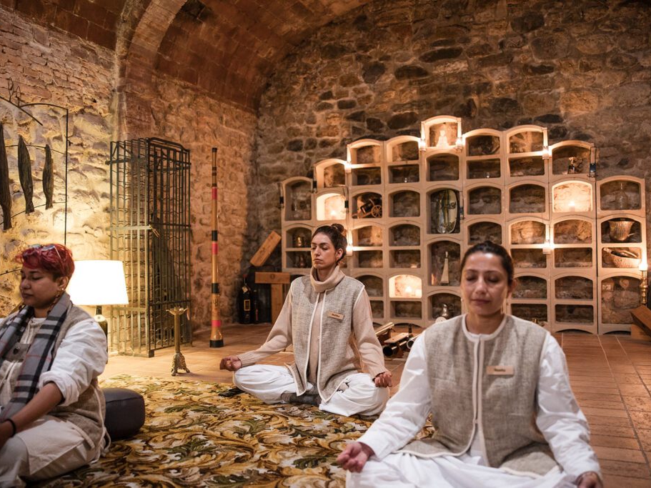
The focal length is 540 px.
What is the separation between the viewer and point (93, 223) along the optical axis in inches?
197

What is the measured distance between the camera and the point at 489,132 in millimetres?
5951

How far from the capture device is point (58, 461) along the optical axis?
2.00m

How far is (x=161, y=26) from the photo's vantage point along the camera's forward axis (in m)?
5.40

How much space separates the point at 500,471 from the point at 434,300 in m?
4.99

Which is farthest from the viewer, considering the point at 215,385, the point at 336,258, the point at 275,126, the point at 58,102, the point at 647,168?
the point at 275,126

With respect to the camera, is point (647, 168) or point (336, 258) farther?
point (647, 168)

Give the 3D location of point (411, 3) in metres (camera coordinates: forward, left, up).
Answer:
(6.62, -1.07, 2.97)

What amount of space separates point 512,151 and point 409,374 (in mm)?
5102

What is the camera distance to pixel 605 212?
5487 mm

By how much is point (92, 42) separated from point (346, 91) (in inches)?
122

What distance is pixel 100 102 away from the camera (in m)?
5.12

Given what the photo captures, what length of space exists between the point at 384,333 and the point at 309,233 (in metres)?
2.78

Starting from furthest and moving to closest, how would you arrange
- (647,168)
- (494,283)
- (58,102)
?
1. (647,168)
2. (58,102)
3. (494,283)

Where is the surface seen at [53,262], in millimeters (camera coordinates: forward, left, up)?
(1983, 996, -68)

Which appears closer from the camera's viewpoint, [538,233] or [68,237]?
[68,237]

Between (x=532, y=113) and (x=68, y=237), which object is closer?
(x=68, y=237)

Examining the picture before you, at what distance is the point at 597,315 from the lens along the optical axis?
18.1 feet

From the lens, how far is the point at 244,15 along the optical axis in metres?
6.29

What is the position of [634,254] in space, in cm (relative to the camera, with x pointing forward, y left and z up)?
(557, -324, -10)

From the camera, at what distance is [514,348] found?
1.47 metres

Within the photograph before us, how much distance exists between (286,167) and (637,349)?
182 inches

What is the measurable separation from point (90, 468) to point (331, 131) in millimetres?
5495
